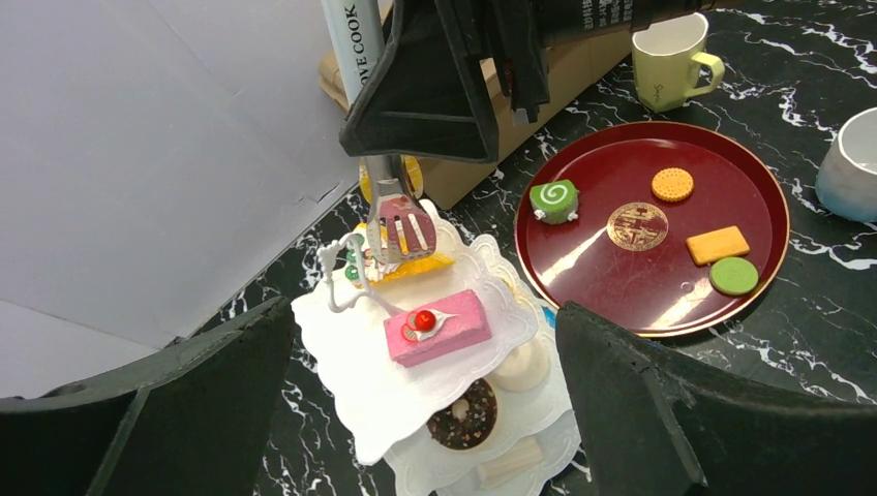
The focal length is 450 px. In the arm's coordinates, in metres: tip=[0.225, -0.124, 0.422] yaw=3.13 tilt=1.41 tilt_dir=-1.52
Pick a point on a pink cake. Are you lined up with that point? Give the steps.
Pink cake: at (458, 331)
Where the gripper would land if lowered straight down: (540, 425)
Offset right in the image ~ -0.027 m
Offset up in the image ~ 0.040 m
Image right, in the arm's axes = (cos(yaw), sin(yaw)) = (cos(3.13), sin(3.13)) = (-1.000, 0.012)
Image up, in the arm's axes = (-sin(yaw), cos(yaw)) = (-0.012, -1.000)
Move = offset right * image right + offset up * image up = -0.027 * (-1.000, 0.012) + 0.040 * (-0.012, -1.000) = (0.027, -0.040) m
Target = tip + move = (0.225, -0.124) + (0.027, -0.040) = (0.252, -0.164) m
Length of the move = sqrt(0.027**2 + (-0.040)**2) = 0.048 m
Lined up (within 0.02 m)? 0.048 >= 0.02, so no
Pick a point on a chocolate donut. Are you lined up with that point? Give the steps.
Chocolate donut: at (461, 424)
Where the gripper would land if lowered straight down: (540, 425)
Offset right in the image ~ -0.064 m
Offset up in the image ~ 0.003 m
Image right, in the arm's axes = (cos(yaw), sin(yaw)) = (cos(3.13), sin(3.13)) = (-1.000, 0.012)
Image up, in the arm's axes = (-sin(yaw), cos(yaw)) = (-0.012, -1.000)
Move = offset right * image right + offset up * image up = -0.064 * (-1.000, 0.012) + 0.003 * (-0.012, -1.000) = (0.064, -0.004) m
Target = tip + move = (0.225, -0.124) + (0.064, -0.004) = (0.289, -0.128) m
Length of the move = sqrt(0.064**2 + (-0.004)**2) = 0.064 m
Lined up (within 0.02 m)? 0.064 >= 0.02, so no
